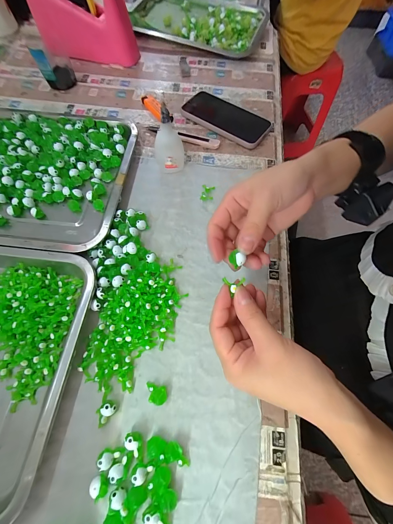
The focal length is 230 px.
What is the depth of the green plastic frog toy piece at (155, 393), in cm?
24.1
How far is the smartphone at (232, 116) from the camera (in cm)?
42.4
